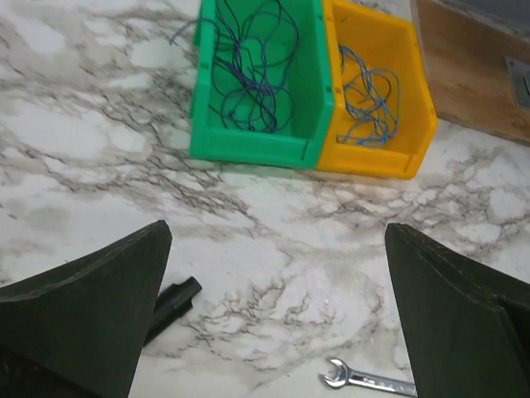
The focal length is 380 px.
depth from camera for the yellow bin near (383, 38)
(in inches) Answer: 17.3 inches.
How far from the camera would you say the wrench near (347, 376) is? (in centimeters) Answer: 33.0 centimeters.
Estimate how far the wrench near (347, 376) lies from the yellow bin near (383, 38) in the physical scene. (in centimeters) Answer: 36.3 centimeters.
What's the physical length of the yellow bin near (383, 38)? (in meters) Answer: 0.183 meters.
